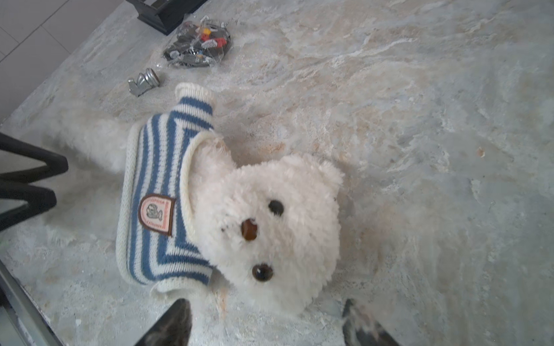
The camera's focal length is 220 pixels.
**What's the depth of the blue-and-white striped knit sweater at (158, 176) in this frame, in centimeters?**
approx. 19.4 cm

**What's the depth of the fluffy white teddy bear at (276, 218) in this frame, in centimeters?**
approx. 16.2 cm

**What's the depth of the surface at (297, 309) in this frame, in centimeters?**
approx. 16.7 cm

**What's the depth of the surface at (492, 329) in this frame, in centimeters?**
approx. 19.3 cm

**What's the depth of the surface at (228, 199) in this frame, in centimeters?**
approx. 15.8 cm

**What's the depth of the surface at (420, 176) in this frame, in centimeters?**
approx. 25.7 cm

